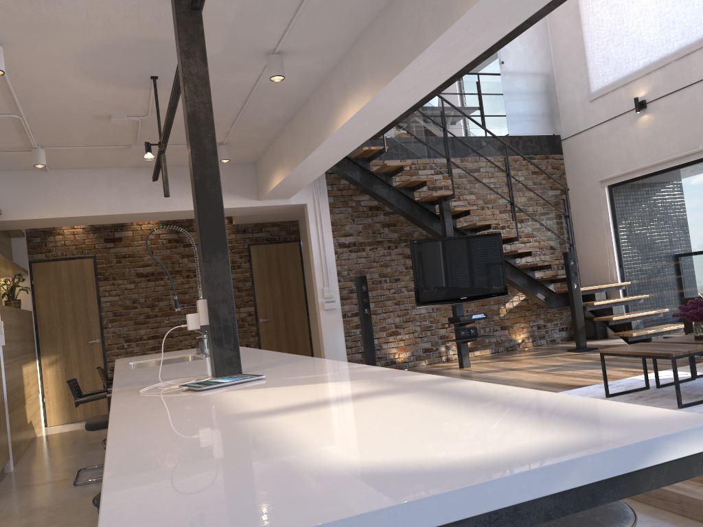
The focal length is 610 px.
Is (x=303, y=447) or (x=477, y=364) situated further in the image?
(x=477, y=364)

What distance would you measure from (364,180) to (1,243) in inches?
167

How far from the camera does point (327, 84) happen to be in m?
4.70

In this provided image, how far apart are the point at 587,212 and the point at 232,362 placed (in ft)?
24.0

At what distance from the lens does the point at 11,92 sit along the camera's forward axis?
428 cm

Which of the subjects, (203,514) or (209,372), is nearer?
(203,514)

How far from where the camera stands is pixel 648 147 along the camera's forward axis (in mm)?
7423

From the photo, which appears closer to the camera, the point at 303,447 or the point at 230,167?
the point at 303,447

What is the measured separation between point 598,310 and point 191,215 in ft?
17.2

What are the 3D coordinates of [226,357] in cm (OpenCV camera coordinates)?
(-47, 32, 227)

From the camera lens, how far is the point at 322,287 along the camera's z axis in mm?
7333

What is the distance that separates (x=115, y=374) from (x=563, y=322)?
6.91 m

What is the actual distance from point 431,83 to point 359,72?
1.85 feet

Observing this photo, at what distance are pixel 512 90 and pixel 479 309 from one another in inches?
123

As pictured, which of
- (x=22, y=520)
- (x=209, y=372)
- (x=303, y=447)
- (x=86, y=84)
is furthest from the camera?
(x=86, y=84)

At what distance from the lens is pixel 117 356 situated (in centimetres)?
808

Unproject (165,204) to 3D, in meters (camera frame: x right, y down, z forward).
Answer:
(-2.07, -0.76, 6.76)

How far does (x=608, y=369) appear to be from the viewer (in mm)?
5711

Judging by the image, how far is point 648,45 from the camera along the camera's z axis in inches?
286

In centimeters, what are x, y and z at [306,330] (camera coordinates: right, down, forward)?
(-67, 85, 903)

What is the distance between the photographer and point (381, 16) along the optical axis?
3721mm

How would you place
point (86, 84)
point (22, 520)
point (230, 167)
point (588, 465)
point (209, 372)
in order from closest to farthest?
1. point (588, 465)
2. point (209, 372)
3. point (22, 520)
4. point (86, 84)
5. point (230, 167)

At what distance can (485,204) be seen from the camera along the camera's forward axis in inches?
325
